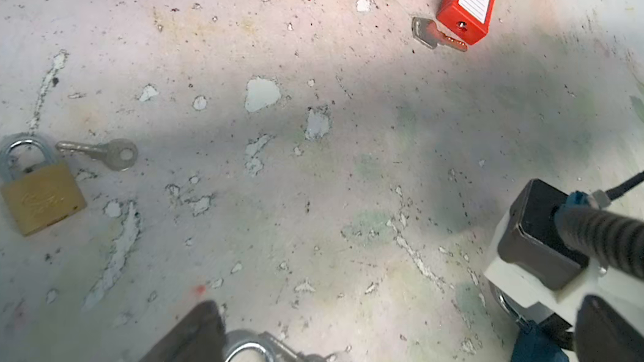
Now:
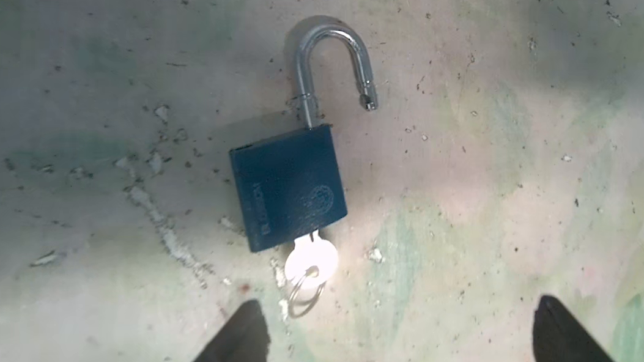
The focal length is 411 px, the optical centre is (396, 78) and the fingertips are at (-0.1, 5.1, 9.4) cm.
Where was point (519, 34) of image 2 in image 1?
[534, 112]
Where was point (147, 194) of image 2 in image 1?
[404, 240]
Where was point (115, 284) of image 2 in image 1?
[403, 298]
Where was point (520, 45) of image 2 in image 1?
[537, 118]
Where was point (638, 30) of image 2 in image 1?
[585, 98]
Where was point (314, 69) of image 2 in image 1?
[455, 153]
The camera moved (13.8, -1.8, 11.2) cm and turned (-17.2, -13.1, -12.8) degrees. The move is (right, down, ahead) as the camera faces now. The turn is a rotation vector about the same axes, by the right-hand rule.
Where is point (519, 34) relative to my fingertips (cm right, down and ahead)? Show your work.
Match in image 1: (534, 112)
Lens distortion: small
Without the rotation = (534, 112) rotated by (17.2, 13.1, 12.8) degrees = (653, 30)
Disparity in x = 653 − 519 = 134 px
Pixels from centre = 653 − 396 = 257 px
Depth = (focal length × move right − pixels from centre × move ahead) / disparity = (411 × 13.8 − 257 × 11.2) / 134 = (5671.8 − 2878.4) / 134 = 2793.4 / 134 = 20.8 cm
Right of the camera = (x − centre x) × depth / focal length = (519 − 396) × 20.8 / 411 = 6.2 cm
Down from the camera = (y − centre y) × depth / focal length = (34 − 78) × 20.8 / 411 = -2.2 cm
Offset = (right, down, depth) − fingertips = (6.2, -2.2, 20.8) − (-0.1, 5.1, 9.4) = (6.3, -7.3, 11.4) cm
Would the fingertips close on that exact spot? no
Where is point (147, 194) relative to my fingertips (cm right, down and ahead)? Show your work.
Match in image 1: (404, 240)
Lens distortion: small
Without the rotation = (404, 240) rotated by (17.2, 13.1, 12.8) degrees = (475, 120)
Disparity in x = 475 − 147 = 328 px
Pixels from centre = 475 − 396 = 79 px
Depth = (focal length × move right − pixels from centre × move ahead) / disparity = (411 × 13.8 − 79 × 11.2) / 328 = (5671.8 − 884.8) / 328 = 4787 / 328 = 14.6 cm
Right of the camera ≈ -8.8 cm
Down from the camera ≈ 3.8 cm
Offset = (right, down, depth) − fingertips = (-8.8, 3.8, 14.6) − (-0.1, 5.1, 9.4) = (-8.7, -1.3, 5.2) cm
Would the fingertips close on that exact spot? no
